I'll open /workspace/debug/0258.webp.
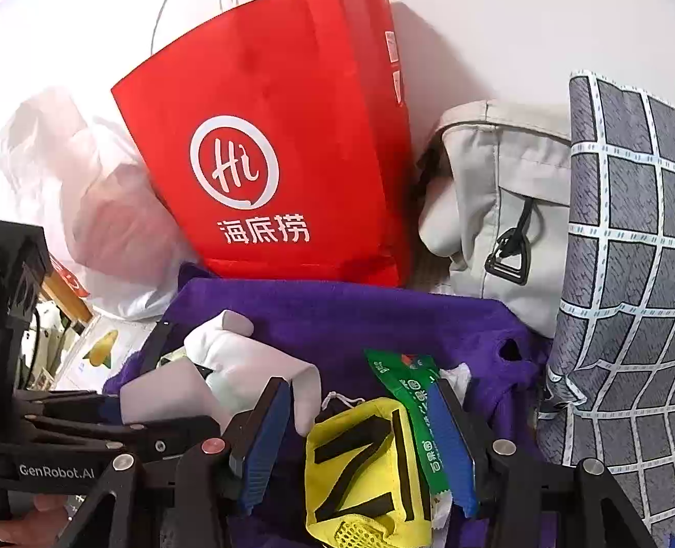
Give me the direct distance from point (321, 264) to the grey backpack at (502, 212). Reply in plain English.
The 3D distance between point (321, 264) and the grey backpack at (502, 212) comes to 15.4 cm.
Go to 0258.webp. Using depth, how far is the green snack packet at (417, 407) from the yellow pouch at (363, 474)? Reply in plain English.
From the green snack packet at (417, 407) to the yellow pouch at (363, 474) it is 5.2 cm.
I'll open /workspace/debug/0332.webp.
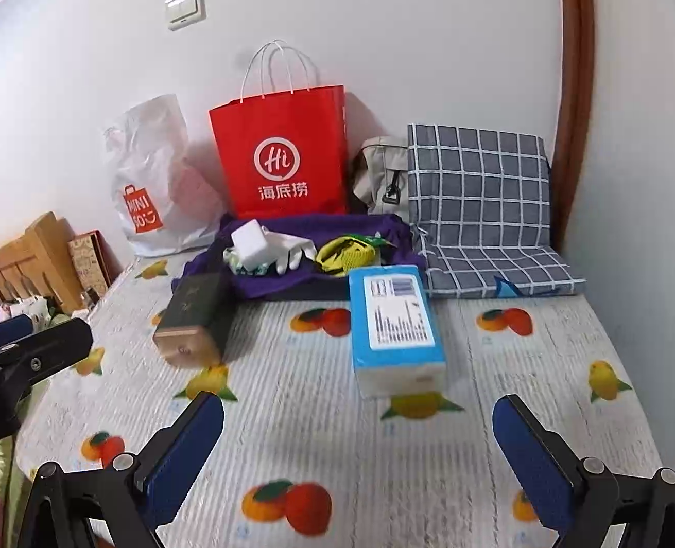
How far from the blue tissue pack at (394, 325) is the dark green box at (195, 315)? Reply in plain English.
The real-world distance between the dark green box at (195, 315) and the blue tissue pack at (394, 325) is approximately 23.5 cm.
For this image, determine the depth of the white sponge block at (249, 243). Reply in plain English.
The white sponge block at (249, 243) is at a depth of 48.5 cm.
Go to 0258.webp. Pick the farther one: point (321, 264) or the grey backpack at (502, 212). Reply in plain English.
Between point (321, 264) and the grey backpack at (502, 212), the one lying at greater depth is point (321, 264).
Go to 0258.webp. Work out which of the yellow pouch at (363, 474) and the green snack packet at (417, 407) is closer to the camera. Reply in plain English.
Between the yellow pouch at (363, 474) and the green snack packet at (417, 407), the one that comes first in depth is the yellow pouch.
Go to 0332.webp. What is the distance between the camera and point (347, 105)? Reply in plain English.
The estimated depth of point (347, 105) from the camera is 59.1 cm.
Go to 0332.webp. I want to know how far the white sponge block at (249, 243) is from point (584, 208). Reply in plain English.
Straight-line distance, the white sponge block at (249, 243) to point (584, 208): 68.9 cm.
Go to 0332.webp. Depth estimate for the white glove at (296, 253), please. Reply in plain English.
The camera sees the white glove at (296, 253) at a depth of 53.1 cm.
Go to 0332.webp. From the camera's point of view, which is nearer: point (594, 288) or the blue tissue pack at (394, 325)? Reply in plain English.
Between point (594, 288) and the blue tissue pack at (394, 325), the one that comes first in depth is the blue tissue pack at (394, 325).
